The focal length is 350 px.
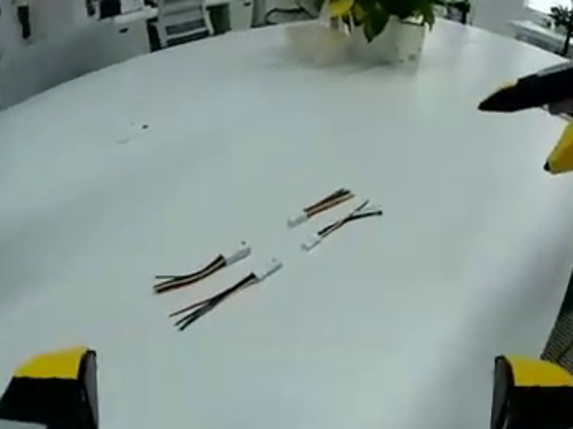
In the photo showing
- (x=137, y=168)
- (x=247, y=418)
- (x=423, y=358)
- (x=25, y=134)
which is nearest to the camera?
(x=247, y=418)

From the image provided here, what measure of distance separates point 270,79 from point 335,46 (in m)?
0.194

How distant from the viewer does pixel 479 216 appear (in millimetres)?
327

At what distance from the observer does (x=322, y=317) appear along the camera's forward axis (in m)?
0.251

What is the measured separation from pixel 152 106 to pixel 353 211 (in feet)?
1.489

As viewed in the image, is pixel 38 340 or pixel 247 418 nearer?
pixel 247 418

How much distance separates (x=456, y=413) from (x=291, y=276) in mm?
169

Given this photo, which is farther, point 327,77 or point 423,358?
point 327,77

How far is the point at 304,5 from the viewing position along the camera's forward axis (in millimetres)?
1367

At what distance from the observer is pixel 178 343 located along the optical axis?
0.235 metres

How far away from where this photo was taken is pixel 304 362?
22.2 centimetres

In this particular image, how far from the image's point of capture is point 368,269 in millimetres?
284

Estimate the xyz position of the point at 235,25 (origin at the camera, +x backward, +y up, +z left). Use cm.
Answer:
(-308.1, 190.6, 53.5)

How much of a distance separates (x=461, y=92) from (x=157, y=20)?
2.786 m

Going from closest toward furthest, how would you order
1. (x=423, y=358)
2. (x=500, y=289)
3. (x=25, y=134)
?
(x=423, y=358) → (x=500, y=289) → (x=25, y=134)

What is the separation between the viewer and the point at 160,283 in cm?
27.9

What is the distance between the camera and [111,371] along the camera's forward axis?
213 millimetres

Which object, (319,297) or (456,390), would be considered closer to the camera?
(456,390)

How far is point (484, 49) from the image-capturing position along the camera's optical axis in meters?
1.017

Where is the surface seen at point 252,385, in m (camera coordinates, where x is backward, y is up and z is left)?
(-0.210, -0.115, 0.024)

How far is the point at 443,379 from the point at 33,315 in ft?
1.128

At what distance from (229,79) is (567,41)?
11.116ft

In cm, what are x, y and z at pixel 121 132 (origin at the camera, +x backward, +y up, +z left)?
(-51.2, 13.1, 27.5)
